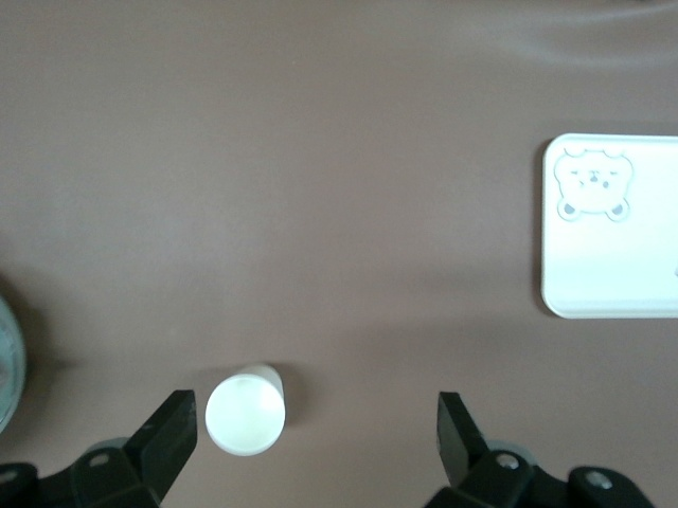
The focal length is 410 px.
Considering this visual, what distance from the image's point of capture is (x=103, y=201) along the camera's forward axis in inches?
18.40

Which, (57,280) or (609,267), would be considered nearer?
(57,280)

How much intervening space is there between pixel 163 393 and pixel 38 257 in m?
0.210

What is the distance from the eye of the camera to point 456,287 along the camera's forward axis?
0.494m

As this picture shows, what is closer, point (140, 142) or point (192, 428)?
point (192, 428)

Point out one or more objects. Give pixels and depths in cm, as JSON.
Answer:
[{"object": "tray", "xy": [614, 265], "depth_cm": 50.3}]

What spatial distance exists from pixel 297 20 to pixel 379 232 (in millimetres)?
267

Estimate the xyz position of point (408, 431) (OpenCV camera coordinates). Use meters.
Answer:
(0.079, 0.208, 0.493)

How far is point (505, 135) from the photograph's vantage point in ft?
1.627

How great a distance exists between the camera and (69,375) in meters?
0.467

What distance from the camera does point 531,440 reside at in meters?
0.503

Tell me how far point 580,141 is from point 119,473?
1.846 feet

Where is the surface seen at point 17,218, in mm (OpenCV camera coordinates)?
(-368, -46, 461)

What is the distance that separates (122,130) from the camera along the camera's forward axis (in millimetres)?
468

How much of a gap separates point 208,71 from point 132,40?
91 millimetres

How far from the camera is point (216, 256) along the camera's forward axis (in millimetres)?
476

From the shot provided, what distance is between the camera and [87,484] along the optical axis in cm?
9.5
